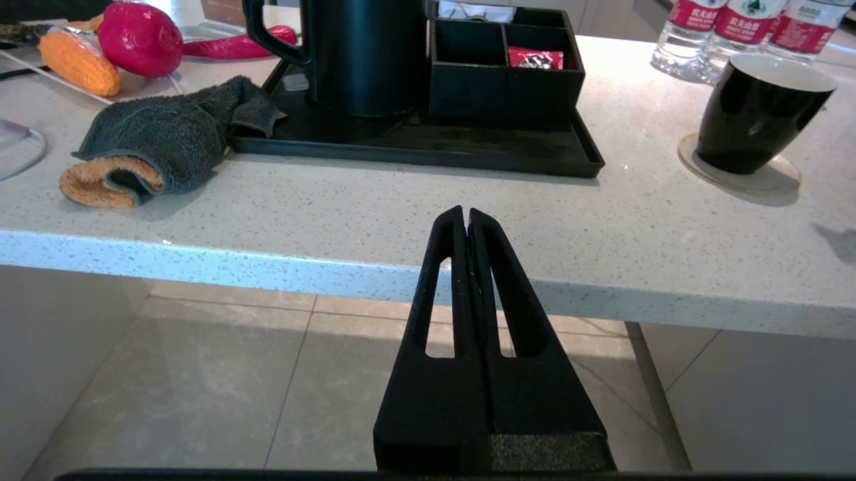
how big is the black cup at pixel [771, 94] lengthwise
4.8 inches
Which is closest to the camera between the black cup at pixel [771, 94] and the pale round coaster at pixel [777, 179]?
the black cup
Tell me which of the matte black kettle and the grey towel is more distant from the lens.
the matte black kettle
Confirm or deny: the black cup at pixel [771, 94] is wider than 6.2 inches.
no
